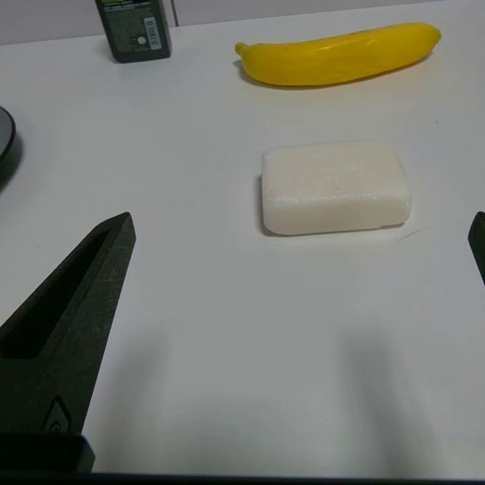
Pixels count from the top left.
| the white soap bar at (335, 186) major axis length | 9.0cm |
| camera depth of the white soap bar at (335, 186) | 26.8cm |
